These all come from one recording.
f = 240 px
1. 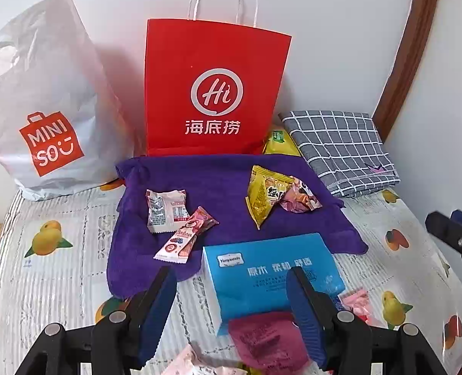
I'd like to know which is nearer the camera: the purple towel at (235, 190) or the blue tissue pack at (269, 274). The blue tissue pack.
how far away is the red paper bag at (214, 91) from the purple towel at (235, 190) Around 0.173 m.
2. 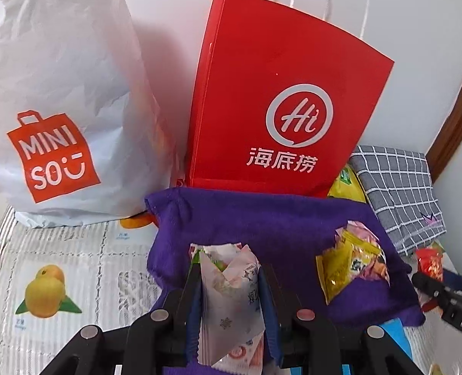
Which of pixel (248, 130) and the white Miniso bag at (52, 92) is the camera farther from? Pixel (248, 130).
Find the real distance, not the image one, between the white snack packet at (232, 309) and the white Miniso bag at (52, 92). Around 0.199 m.
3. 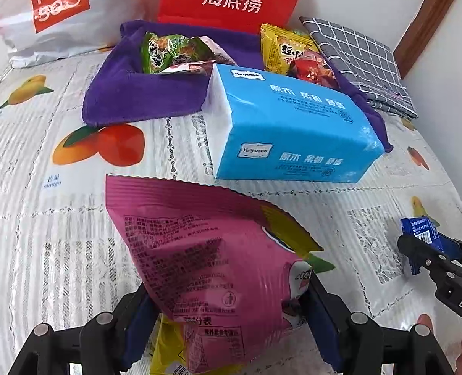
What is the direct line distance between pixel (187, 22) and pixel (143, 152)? Around 0.280 m.
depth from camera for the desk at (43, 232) Around 0.119 m.
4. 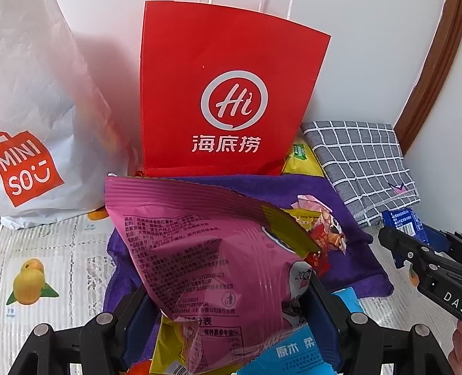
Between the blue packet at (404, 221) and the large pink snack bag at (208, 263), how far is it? Around 0.177 m.
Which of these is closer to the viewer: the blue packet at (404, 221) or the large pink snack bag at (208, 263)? The large pink snack bag.
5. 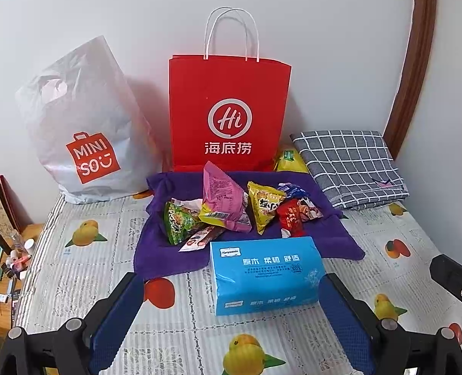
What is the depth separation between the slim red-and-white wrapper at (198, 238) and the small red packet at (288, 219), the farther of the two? Around 0.065 m.
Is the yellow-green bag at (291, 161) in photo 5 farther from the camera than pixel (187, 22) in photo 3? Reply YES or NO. YES.
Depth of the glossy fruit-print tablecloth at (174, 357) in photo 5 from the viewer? Around 0.225 m.
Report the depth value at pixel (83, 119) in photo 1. Around 0.271 m.
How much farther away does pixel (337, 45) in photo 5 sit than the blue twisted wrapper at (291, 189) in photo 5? Around 0.065 m.
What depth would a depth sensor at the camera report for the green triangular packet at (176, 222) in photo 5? Around 0.362 m.
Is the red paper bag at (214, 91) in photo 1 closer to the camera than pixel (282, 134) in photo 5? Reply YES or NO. YES.
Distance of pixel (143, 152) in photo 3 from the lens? Around 0.179 m.
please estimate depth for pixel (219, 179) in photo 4 Around 0.348 m.
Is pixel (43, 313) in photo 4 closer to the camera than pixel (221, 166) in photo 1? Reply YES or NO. YES.
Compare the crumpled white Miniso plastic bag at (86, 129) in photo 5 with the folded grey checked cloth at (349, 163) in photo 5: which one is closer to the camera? The crumpled white Miniso plastic bag.
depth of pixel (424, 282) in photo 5 Around 0.326 m.
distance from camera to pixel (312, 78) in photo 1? Around 0.509 m.
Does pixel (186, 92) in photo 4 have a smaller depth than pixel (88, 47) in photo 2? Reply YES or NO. NO.
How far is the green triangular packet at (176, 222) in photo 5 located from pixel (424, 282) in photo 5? Around 0.499 m.
